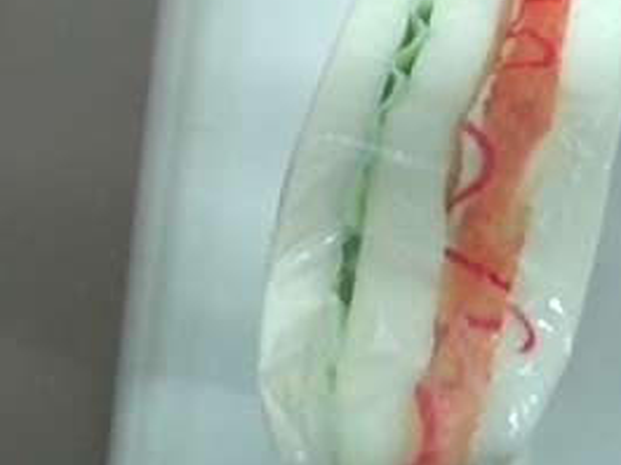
(1) Locate a sandwich and estimate the distance from the camera (millimetres).
Solution: [457, 210], 129 mm
(2) How far into the scene is pixel [386, 245], counting from the camera in millimetres?
Solution: 130 mm
